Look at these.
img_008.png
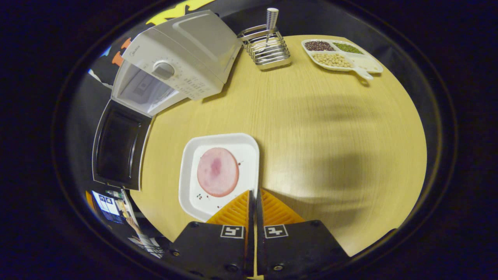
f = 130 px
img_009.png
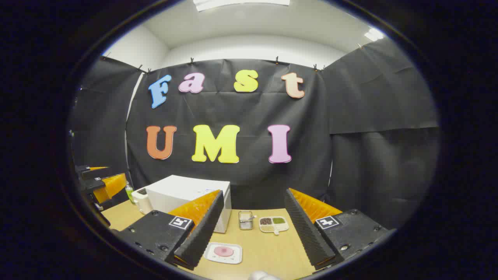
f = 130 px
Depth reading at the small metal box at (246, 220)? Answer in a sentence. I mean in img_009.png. The distance between the lens and the small metal box at (246, 220) is 55.9 cm.
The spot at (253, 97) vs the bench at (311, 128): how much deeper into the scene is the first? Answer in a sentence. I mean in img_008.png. The distance from the camera to the spot at (253, 97) exceeds that to the bench at (311, 128) by 5.6 cm.
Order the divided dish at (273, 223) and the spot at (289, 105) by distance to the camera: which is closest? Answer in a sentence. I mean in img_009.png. Comparing the divided dish at (273, 223) and the spot at (289, 105), the smaller distance from the camera belongs to the divided dish at (273, 223).
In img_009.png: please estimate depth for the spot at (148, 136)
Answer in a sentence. The distance from the camera to the spot at (148, 136) comes out to 76.5 cm.
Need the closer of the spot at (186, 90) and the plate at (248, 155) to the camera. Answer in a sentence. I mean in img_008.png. In the comparison between the spot at (186, 90) and the plate at (248, 155), the closer to the camera is the plate at (248, 155).
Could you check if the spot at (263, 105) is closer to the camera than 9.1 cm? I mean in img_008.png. no
